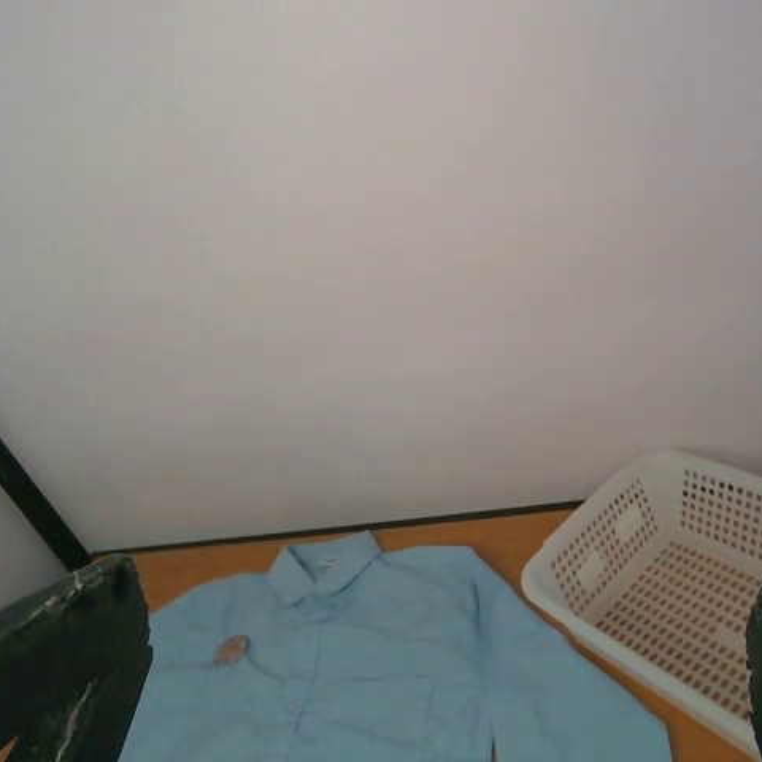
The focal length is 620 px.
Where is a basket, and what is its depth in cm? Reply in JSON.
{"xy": [651, 572], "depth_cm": 71.3}
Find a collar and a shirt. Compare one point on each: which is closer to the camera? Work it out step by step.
Collar: at (319, 570), depth ≈ 86.1 cm
Shirt: at (383, 658), depth ≈ 70.8 cm
Comparison: 70.8 < 86.1
Closer: shirt
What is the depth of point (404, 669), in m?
0.689
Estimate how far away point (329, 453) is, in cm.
88.5
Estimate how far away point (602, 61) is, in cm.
58.6
